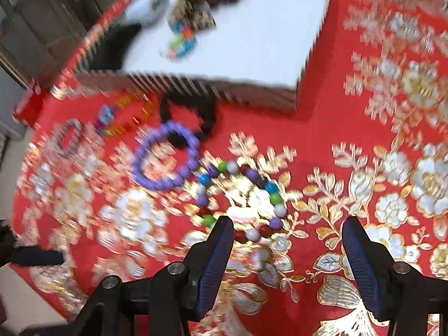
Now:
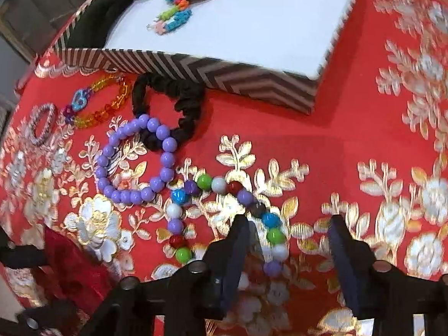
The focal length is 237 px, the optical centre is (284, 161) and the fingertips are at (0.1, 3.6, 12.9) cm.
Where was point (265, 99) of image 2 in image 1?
[261, 105]
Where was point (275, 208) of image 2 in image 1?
[274, 180]
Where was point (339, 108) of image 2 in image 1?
[316, 108]
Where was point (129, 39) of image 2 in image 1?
[145, 63]
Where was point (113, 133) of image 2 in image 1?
[142, 138]
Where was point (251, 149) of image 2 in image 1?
[254, 141]
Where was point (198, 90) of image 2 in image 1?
[211, 102]
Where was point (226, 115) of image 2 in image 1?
[233, 118]
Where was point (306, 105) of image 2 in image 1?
[291, 107]
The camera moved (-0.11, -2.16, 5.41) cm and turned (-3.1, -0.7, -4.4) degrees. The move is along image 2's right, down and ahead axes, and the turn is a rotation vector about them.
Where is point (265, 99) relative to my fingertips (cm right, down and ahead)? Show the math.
In image 1: (261, 105)
Lens distortion: small
Corrected for the turn = (261, 105) rotated by (3.1, 0.7, 4.4) degrees = (269, 90)
Disparity in y = 90 - 99 = -9 px, too small to triangulate
Estimated depth: about 14.3 cm
Right of the camera: about -1.2 cm
Down from the camera: about -3.9 cm
From the fingertips = (right, down, depth) - fingertips = (-1.2, -3.9, 14.3) - (0.1, 3.6, 12.9) = (-1.3, -7.5, 1.4) cm
Between the fingers? no
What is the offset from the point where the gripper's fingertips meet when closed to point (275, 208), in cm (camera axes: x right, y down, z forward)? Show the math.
In image 1: (274, 180)
Lens distortion: small
Corrected for the turn = (274, 180) rotated by (3.1, 0.7, 4.4) degrees = (276, 166)
Disparity in y = 166 - 208 = -42 px
Pixels from centre = 166 - 161 = 5 px
Depth = (focal length * move down - pixels from centre * move ahead) / disparity = (237 * (-2.16) - 5 * 5.41) / (-42) = (-511.92 - 27.05) / (-42) = -538.97 / (-42) = 12.8 cm
Right of the camera = (x - centre x) * depth / focal length = (275 - 284) * 12.8 / 237 = -0.5 cm
Down from the camera = (y - centre y) * depth / focal length = (208 - 161) * 12.8 / 237 = 2.5 cm
From the fingertips = (right, down, depth) - fingertips = (-0.5, 2.5, 12.8) - (0.1, 3.6, 12.9) = (-0.6, -1.1, -0.1) cm
Between the fingers? maybe
